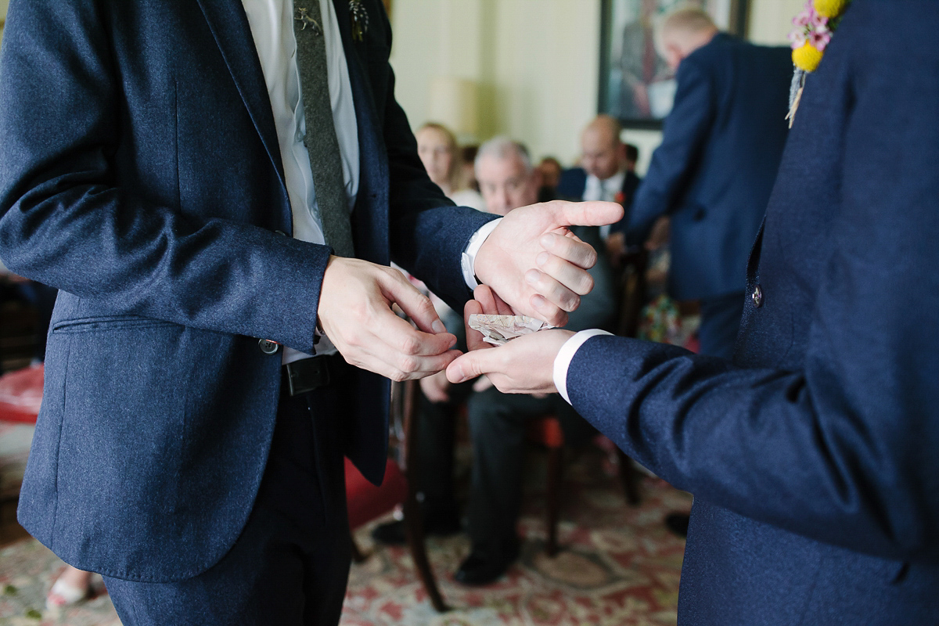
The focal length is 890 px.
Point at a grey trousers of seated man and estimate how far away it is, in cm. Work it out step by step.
Pixel: (506, 459)
Endpoints: (474, 549), (529, 395)
Apparent span = √((529 − 474)² + (549 − 395)²) = 164 px
Real span ≈ 42.5 cm
Depth = focal length × real span ÷ apparent span = 890 × 42.5 ÷ 164 = 230.6 cm
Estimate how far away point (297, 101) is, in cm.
122.9
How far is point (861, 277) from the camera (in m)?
0.961
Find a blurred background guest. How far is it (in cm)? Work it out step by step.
Pixel: (713, 170)
Endpoints: (682, 530), (709, 16)
Apparent span = √((709 − 682)² + (530 − 16)²) = 515 px
Real span ≈ 138.2 cm
Depth = focal length × real span ÷ apparent span = 890 × 138.2 ÷ 515 = 238.8 cm
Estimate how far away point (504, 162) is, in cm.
261.2
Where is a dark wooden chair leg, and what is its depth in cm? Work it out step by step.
Pixel: (413, 504)
Endpoints: (405, 382), (437, 611)
Apparent span = √((437 − 405)² + (611 − 382)²) = 231 px
Real span ≈ 55.7 cm
Depth = focal length × real span ÷ apparent span = 890 × 55.7 ÷ 231 = 214.6 cm
